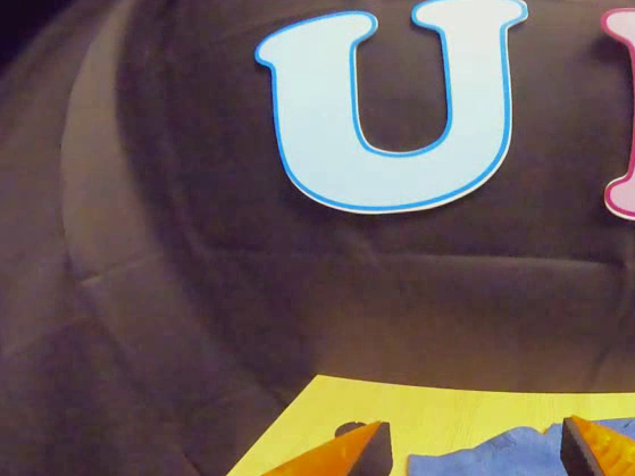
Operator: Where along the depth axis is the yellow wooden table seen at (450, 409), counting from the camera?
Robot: 453 millimetres
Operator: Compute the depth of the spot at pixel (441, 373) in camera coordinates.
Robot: 457 millimetres
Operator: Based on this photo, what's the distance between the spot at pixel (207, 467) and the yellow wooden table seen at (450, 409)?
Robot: 576 millimetres
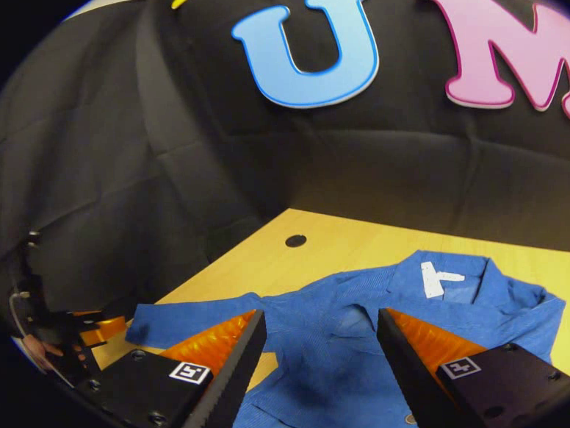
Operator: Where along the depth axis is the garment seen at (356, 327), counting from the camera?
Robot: 303 millimetres
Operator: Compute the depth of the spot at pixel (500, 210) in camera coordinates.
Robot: 311 millimetres
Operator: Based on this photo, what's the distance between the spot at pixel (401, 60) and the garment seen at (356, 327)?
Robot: 495 millimetres
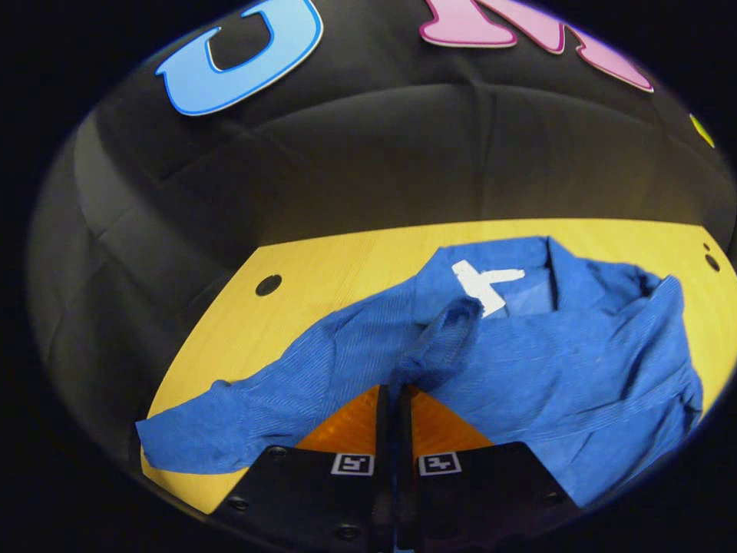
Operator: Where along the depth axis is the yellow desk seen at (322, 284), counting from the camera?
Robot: 350 millimetres
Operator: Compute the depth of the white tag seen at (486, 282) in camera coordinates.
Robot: 265 millimetres
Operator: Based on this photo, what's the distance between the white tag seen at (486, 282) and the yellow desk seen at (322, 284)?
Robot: 221 millimetres
